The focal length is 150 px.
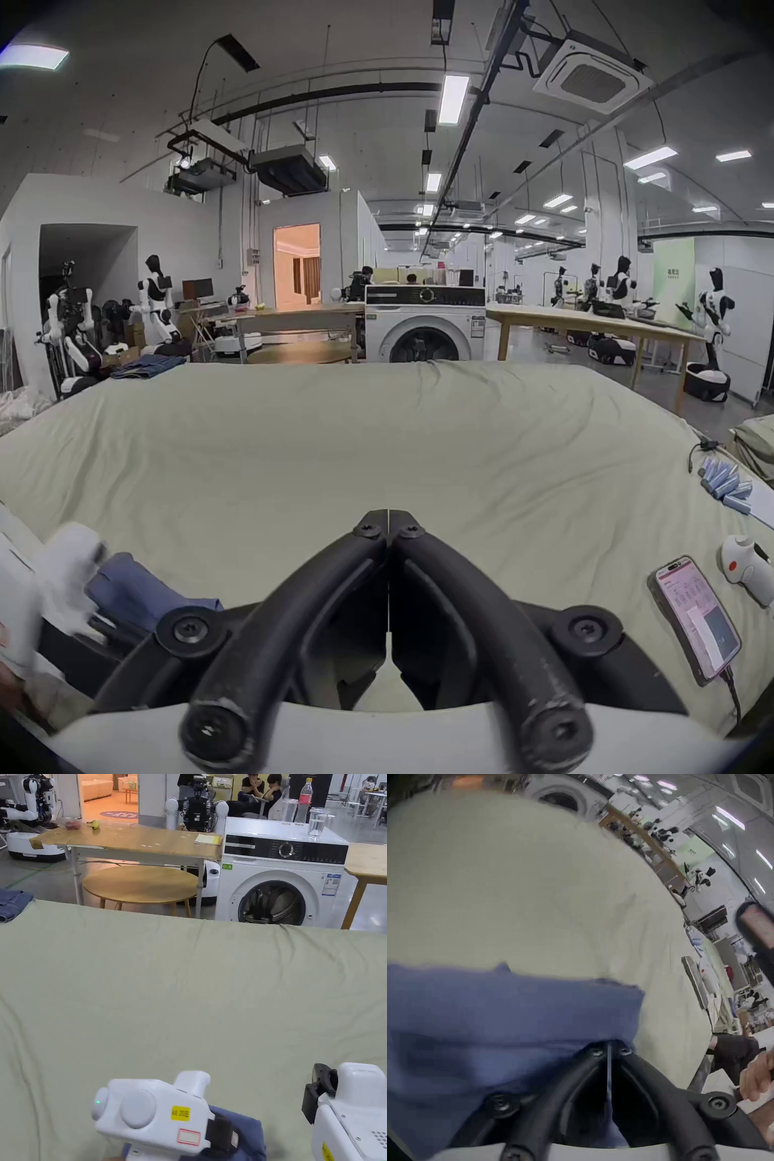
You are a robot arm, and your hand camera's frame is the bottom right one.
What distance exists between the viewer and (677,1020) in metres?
0.235

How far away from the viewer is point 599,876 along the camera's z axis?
0.960ft

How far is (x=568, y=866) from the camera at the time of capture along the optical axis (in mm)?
246

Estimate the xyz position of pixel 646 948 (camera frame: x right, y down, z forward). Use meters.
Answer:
(0.123, -0.037, 0.269)

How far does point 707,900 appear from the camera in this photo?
10.491ft

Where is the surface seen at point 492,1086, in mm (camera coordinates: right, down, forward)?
(-62, 76, 71)

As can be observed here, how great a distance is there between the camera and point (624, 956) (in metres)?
0.221

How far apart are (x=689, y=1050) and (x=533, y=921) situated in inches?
13.65

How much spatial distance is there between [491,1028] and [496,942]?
7.6cm

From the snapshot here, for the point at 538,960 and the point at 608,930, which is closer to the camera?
the point at 538,960

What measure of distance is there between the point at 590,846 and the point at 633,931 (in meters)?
0.308

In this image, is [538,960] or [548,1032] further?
[538,960]

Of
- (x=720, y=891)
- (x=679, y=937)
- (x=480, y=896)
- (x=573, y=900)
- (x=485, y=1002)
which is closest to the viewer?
(x=485, y=1002)

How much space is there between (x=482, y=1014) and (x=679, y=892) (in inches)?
178.00

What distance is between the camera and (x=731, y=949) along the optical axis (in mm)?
2132

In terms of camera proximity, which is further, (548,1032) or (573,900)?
(573,900)

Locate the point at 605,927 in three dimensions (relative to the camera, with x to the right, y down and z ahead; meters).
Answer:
(0.036, -0.060, 0.224)

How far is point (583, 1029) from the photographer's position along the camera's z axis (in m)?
0.117

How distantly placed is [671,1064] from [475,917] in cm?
32.1

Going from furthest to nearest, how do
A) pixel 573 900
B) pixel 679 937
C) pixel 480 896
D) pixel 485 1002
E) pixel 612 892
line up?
pixel 679 937 → pixel 612 892 → pixel 573 900 → pixel 480 896 → pixel 485 1002

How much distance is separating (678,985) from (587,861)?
1.134 ft

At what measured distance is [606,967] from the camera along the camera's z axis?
7.53 inches

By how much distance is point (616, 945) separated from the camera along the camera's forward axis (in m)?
0.222
